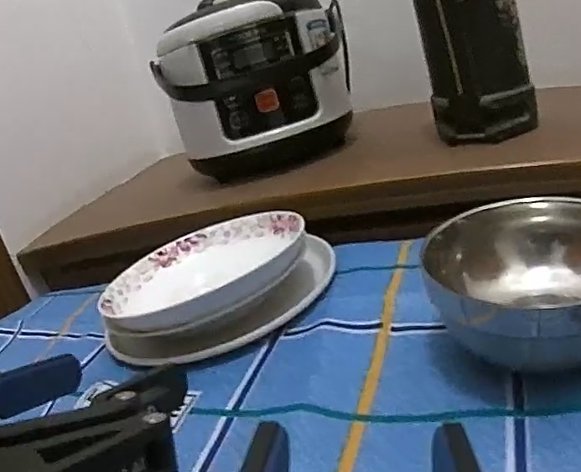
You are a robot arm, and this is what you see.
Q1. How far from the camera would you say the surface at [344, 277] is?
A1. Approximately 391 millimeters.

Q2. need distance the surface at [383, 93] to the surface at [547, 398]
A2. approx 665 millimeters

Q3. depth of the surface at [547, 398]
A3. Close to 220 millimeters.

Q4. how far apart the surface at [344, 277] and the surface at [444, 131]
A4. Roughly 215 millimeters in a straight line.

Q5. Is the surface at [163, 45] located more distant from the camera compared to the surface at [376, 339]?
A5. Yes.

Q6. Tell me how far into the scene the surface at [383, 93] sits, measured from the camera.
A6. Estimated at 807 millimeters.

